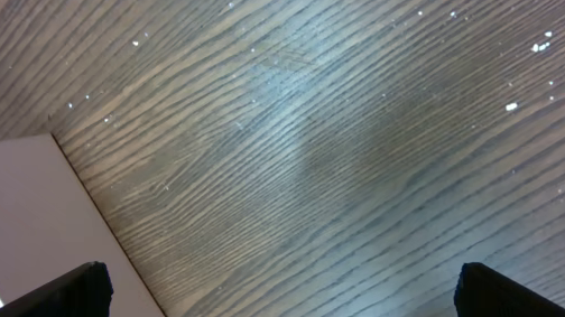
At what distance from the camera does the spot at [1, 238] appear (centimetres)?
Maybe 22 cm.
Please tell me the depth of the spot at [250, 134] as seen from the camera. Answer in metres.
0.26 m, roughly.
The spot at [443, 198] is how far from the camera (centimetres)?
Roughly 25 cm from the viewpoint.
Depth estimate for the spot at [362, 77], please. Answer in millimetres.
The spot at [362, 77] sits about 242 mm away.
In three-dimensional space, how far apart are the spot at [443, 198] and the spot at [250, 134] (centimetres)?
Estimated: 14 cm.
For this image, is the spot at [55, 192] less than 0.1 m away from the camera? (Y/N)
N
